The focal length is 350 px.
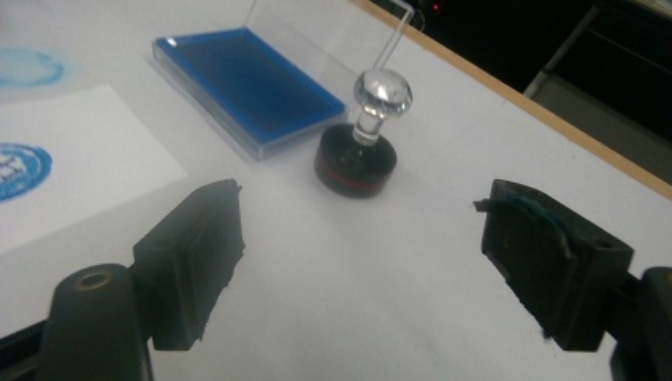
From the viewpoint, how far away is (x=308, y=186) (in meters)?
0.225

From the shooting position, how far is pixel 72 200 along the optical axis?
0.174m

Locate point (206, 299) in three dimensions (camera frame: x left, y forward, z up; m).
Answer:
(0.028, 0.075, -0.024)

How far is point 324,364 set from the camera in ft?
0.508

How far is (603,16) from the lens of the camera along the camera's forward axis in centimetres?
132.7

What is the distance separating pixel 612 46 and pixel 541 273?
5.731 ft

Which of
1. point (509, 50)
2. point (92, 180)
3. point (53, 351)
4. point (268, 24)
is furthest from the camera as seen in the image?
point (509, 50)

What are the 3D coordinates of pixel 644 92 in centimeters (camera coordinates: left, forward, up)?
(-122.0, 135.1, 38.4)

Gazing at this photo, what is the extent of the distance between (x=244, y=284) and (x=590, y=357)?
20.0 cm

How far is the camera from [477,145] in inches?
12.53

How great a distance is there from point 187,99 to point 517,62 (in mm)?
1752

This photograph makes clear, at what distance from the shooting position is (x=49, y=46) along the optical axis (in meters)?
0.247

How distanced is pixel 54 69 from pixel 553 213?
11.84 inches

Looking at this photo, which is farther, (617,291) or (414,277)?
(414,277)

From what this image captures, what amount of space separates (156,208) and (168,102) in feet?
0.314

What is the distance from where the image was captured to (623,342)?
63 millimetres

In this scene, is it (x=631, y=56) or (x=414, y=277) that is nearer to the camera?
(x=414, y=277)

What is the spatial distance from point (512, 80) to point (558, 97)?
0.721 feet

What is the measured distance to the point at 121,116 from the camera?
22.1 centimetres

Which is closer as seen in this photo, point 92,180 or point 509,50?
point 92,180

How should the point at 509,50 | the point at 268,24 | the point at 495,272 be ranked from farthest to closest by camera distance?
1. the point at 509,50
2. the point at 268,24
3. the point at 495,272

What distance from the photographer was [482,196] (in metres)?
0.270

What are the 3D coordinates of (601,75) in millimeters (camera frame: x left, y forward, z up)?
(-1098, 1409, 473)
